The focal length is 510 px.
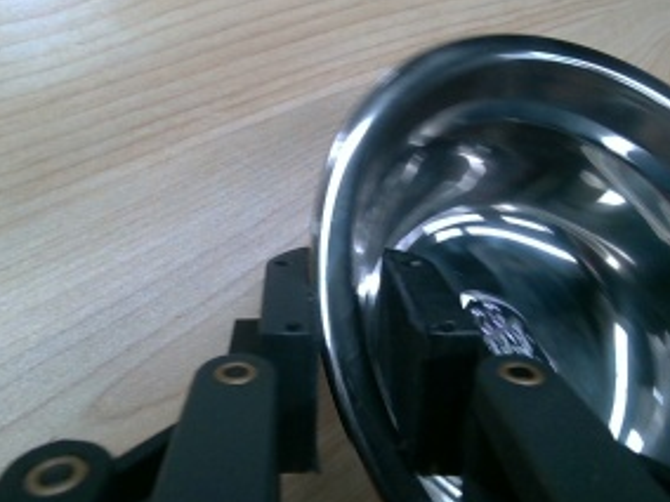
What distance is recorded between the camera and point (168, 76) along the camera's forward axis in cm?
14.9

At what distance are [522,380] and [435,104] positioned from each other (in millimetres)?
78

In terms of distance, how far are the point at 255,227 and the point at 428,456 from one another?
0.078 metres

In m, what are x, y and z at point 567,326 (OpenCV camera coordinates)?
(0.068, 0.022, 0.154)

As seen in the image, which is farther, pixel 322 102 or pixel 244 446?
pixel 322 102

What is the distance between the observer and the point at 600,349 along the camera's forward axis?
0.500 feet

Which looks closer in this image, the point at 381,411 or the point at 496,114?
the point at 381,411

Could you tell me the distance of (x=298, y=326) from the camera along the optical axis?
3.15 inches

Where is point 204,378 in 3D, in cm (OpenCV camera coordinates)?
(-1.8, 1.8, 6.9)

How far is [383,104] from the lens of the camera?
11.4 centimetres

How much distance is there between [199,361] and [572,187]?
12.4cm

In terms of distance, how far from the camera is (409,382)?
0.082m

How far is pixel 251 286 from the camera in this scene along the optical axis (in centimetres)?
13.0

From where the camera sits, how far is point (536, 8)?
0.229 metres

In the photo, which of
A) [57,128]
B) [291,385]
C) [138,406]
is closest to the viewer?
[291,385]

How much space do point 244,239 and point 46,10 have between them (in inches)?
3.55

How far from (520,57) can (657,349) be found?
0.092 metres

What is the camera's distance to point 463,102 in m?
0.137

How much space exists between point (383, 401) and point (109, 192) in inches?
3.46

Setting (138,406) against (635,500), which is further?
(138,406)

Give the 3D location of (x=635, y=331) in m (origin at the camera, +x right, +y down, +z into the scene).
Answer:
(0.088, 0.024, 0.155)

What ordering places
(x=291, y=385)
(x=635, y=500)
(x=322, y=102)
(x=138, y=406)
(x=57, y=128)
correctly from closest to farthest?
1. (x=635, y=500)
2. (x=291, y=385)
3. (x=138, y=406)
4. (x=57, y=128)
5. (x=322, y=102)

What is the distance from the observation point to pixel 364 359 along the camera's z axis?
0.285 ft
